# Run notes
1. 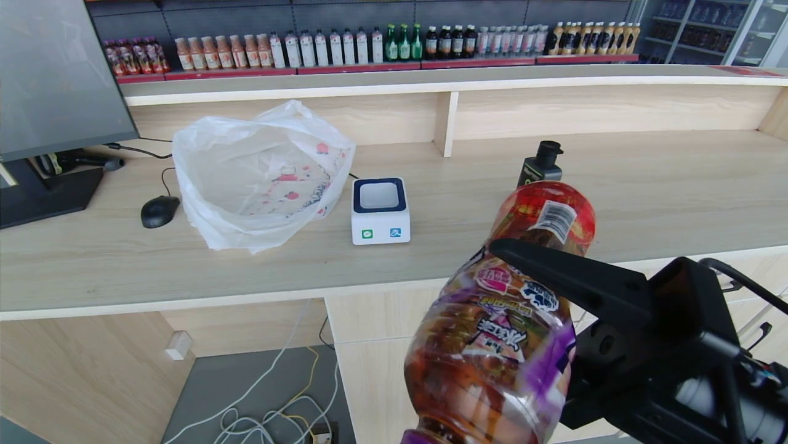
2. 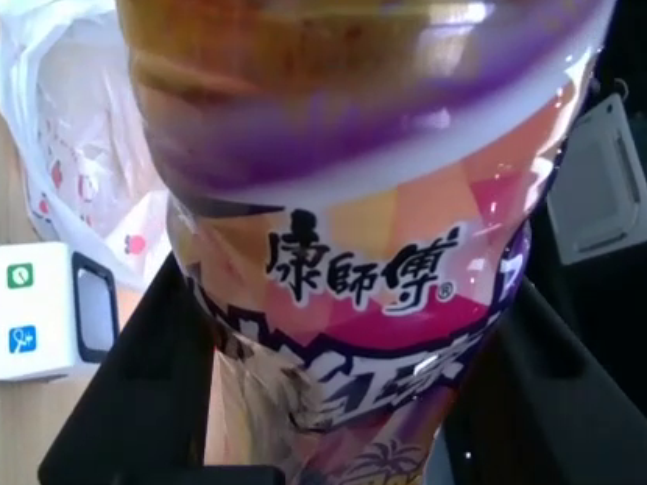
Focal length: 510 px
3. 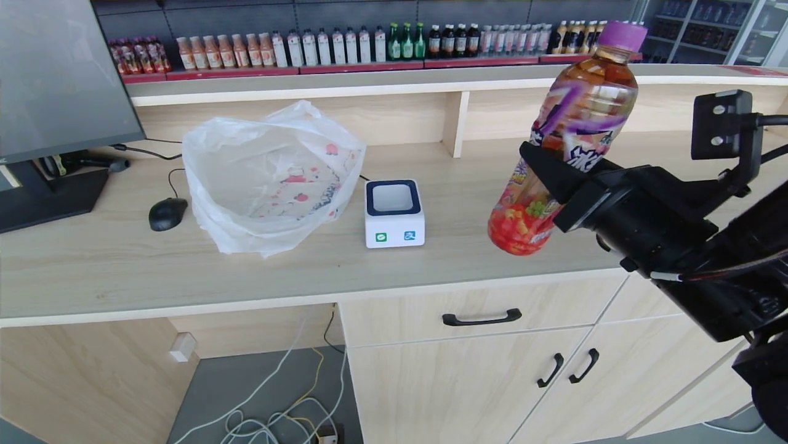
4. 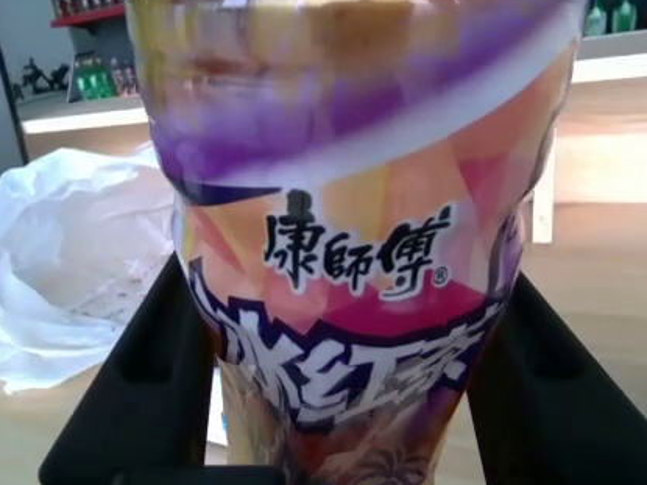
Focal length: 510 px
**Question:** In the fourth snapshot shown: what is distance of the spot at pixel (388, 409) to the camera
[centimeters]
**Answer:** Its depth is about 8.6 cm.

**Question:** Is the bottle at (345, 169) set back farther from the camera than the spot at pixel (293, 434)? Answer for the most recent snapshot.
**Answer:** nope

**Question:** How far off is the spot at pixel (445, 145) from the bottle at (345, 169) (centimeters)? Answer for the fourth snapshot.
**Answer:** My estimate is 1.2 cm.

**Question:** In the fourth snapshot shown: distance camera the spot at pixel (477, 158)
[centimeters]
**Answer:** Close to 6.5 cm.

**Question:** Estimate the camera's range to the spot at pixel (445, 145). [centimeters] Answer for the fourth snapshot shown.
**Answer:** That's 6.2 cm.

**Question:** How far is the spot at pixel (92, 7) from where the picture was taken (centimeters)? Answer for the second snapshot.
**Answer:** Roughly 48.5 cm from the viewpoint.

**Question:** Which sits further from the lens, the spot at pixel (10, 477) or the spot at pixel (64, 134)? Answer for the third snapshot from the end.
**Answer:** the spot at pixel (64, 134)

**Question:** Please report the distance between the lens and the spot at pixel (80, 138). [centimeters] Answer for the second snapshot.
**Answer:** 64.1 cm from the camera.

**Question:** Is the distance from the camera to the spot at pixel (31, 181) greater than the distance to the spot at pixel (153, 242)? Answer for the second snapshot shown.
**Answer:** nope

